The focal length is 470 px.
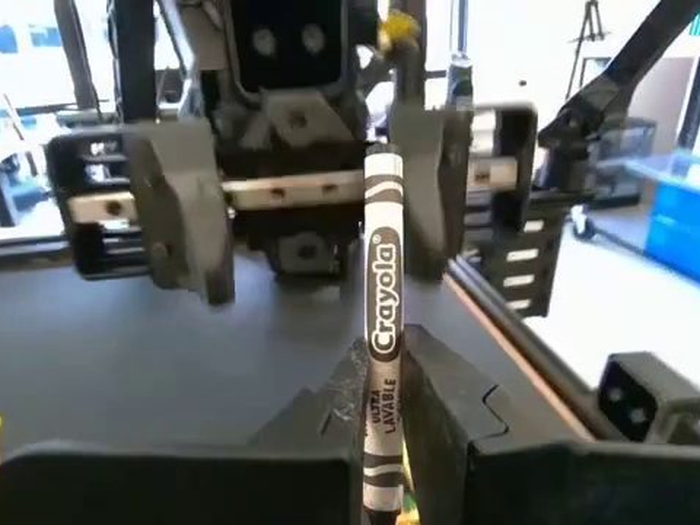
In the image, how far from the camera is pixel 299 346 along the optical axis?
406 millimetres

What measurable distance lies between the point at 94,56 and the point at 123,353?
2.739 feet

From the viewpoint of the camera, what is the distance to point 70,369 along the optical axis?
1.251 feet

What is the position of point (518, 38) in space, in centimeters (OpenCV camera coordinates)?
(101.5, -135.6, 292.6)

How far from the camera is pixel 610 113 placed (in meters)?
0.662

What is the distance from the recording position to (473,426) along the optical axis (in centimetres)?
6.2

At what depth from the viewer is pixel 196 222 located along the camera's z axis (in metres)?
0.130

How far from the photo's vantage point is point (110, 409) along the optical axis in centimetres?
33.6

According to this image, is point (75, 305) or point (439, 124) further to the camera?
point (75, 305)

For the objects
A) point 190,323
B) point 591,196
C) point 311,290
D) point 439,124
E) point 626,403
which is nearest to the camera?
point 439,124

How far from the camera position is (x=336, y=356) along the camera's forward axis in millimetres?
391

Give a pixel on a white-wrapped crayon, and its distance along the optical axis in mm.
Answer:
(381,292), 98 mm

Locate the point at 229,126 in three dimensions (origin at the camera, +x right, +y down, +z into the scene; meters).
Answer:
(-0.046, -0.051, 0.176)

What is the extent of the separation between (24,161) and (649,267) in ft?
9.600

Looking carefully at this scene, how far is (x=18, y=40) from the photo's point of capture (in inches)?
103.37

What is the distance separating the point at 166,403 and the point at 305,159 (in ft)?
0.815

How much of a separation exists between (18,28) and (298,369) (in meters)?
3.260

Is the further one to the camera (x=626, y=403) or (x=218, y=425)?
(x=218, y=425)
